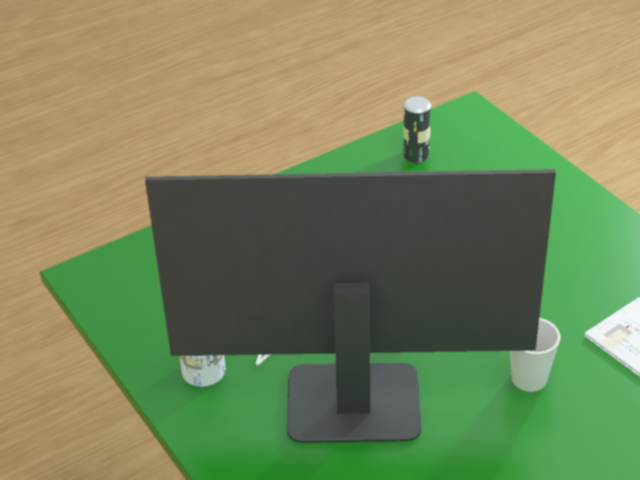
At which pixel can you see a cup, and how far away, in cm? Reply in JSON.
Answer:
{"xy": [538, 362], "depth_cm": 213.0}

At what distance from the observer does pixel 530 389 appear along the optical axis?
2.186m

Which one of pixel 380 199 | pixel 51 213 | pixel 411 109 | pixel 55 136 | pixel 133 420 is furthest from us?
pixel 55 136

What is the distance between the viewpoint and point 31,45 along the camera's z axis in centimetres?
445.0

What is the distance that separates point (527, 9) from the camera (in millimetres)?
4535

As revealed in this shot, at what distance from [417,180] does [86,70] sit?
2667 mm

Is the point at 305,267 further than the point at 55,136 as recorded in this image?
No

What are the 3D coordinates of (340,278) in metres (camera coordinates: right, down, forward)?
(0.031, 0.059, 1.989)

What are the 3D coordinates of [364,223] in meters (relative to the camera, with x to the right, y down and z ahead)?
(0.065, -0.024, 1.916)

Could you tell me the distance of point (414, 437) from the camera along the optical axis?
2112 mm

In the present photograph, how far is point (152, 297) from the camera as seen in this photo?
7.839 feet

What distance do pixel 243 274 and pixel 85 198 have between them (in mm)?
1923

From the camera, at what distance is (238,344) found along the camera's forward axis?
2.084m

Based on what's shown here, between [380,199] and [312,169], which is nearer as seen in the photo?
[380,199]

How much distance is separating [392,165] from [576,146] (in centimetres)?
142.1

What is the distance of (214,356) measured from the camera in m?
2.179

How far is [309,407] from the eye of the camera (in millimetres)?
2163

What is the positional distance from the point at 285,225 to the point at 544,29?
2732 mm
